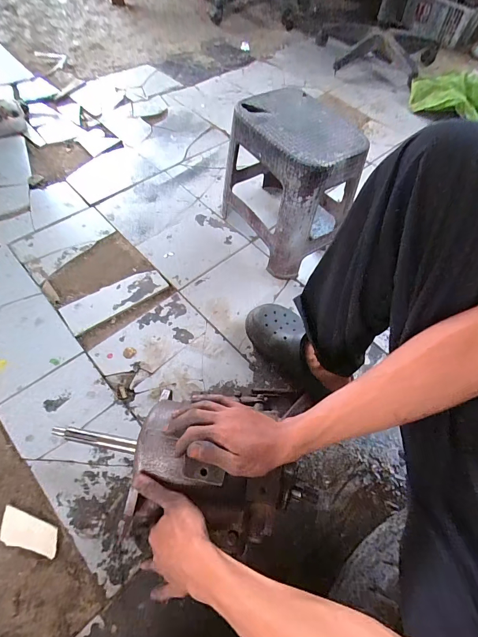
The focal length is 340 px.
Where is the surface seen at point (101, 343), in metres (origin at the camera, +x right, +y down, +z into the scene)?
(-0.304, 0.055, 0.745)

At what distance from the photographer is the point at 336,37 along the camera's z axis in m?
1.428

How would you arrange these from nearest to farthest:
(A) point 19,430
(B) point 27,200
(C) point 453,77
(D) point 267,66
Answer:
(A) point 19,430
(B) point 27,200
(C) point 453,77
(D) point 267,66

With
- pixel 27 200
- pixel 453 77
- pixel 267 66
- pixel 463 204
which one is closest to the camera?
pixel 463 204

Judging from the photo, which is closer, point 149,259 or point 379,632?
point 379,632

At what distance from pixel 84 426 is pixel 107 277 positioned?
0.371 meters

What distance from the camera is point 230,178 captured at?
866 mm

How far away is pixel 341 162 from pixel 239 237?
34.7cm

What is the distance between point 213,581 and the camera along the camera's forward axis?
32.8 centimetres

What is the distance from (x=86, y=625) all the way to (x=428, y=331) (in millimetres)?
634

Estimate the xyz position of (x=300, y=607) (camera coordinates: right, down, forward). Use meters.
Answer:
(0.052, 0.247, 0.288)

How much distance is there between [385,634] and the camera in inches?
10.15

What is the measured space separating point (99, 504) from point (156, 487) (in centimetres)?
23.5

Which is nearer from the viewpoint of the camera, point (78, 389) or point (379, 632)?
point (379, 632)

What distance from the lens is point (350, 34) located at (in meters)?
1.369

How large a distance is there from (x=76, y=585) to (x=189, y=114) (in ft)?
4.479

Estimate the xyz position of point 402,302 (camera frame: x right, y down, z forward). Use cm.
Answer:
(18.9, -1.9, 38.9)

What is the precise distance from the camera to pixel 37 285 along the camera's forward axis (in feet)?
2.661

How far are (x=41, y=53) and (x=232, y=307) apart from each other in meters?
1.513

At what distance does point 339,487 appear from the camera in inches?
24.61

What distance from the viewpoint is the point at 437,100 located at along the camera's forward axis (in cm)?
130.8

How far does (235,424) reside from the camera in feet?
1.364
